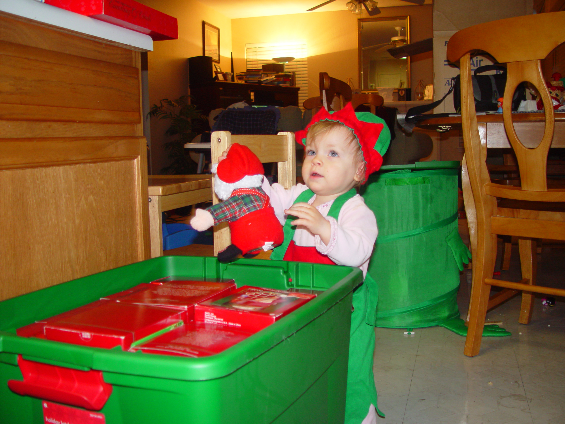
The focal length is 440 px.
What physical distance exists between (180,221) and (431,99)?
308 centimetres

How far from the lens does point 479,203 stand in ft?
4.54

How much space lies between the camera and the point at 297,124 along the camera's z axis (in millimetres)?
2916

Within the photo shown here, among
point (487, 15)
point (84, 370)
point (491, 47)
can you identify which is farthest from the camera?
point (487, 15)

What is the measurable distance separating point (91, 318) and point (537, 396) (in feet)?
3.71

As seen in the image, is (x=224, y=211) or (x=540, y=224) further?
(x=540, y=224)

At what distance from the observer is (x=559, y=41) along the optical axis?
1143 mm

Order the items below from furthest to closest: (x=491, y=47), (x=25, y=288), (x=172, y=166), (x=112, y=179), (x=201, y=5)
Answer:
1. (x=201, y=5)
2. (x=172, y=166)
3. (x=491, y=47)
4. (x=112, y=179)
5. (x=25, y=288)

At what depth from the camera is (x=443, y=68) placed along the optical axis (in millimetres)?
2877

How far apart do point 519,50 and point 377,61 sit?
5.60 meters

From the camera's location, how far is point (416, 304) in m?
1.59

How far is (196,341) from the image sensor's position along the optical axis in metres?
0.56

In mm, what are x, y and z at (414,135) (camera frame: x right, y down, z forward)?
(718, -419, 2396)

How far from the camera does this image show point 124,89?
40.6 inches

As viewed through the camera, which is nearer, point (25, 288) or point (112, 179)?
point (25, 288)

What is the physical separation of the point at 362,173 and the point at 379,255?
631 mm

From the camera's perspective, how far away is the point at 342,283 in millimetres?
661

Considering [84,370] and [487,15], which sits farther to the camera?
[487,15]

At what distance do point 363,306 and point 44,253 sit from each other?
25.5 inches

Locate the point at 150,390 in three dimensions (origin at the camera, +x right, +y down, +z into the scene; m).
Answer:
(-0.13, 0.18, 0.45)

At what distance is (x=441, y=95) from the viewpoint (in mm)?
2945

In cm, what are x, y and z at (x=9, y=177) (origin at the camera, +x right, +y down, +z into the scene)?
(-48, -6, 77)

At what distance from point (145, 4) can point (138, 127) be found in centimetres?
468
